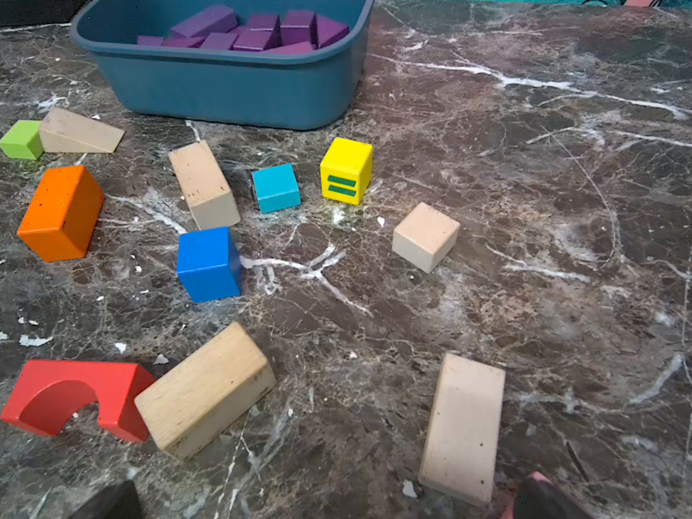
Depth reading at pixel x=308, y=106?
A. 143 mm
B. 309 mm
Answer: B. 309 mm
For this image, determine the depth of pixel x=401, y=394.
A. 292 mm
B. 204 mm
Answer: B. 204 mm
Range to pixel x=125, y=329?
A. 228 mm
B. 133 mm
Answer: A. 228 mm
